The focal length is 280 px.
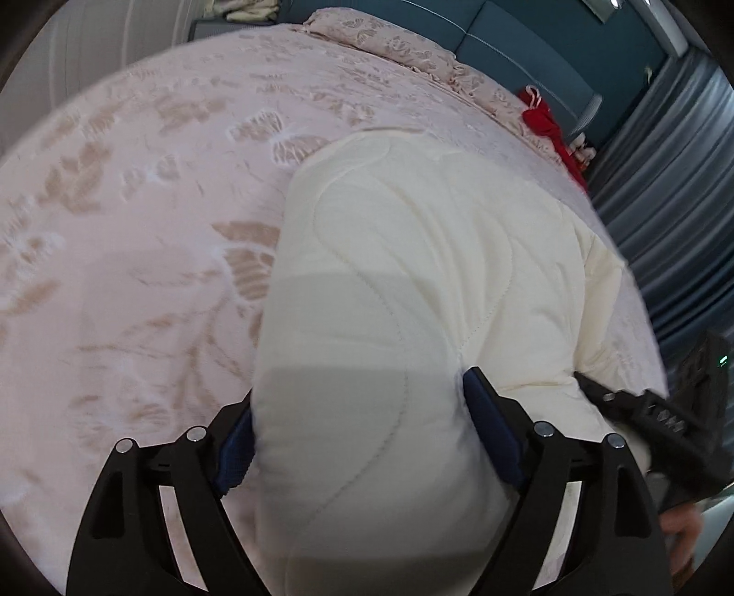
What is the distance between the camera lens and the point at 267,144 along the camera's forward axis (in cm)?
25.6

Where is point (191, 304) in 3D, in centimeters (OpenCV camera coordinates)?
(-10.7, 0.4, 15.0)

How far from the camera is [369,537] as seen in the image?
65mm

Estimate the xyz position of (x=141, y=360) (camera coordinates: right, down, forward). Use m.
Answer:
(-0.128, 0.036, 0.119)

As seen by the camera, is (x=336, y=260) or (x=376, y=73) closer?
(x=336, y=260)

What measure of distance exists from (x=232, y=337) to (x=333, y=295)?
0.272 feet

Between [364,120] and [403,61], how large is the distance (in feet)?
2.756

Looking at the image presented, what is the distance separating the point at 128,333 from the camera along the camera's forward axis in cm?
12.2

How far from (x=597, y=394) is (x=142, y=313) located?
30.3 centimetres

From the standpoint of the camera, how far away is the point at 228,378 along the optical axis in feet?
0.458

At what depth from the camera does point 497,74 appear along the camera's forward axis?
1048mm

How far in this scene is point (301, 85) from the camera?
0.382 meters

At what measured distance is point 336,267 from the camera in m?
0.115

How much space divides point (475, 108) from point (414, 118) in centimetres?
67.6

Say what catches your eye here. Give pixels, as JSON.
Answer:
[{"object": "blue headboard", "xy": [528, 60]}, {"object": "thick cream quilted garment", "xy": [413, 275]}]

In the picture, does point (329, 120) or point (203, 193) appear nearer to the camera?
point (203, 193)

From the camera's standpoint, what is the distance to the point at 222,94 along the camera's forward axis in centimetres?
28.4

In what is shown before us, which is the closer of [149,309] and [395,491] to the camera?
[395,491]
